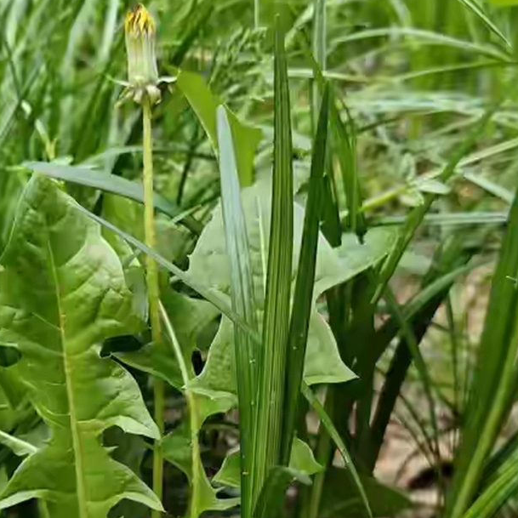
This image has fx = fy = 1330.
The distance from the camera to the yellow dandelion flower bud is 0.359 meters.
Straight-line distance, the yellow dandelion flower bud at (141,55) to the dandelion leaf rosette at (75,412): 0.103 meters.
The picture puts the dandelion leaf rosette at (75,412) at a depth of 0.390 meters.
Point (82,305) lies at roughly 0.384 meters from the camera.
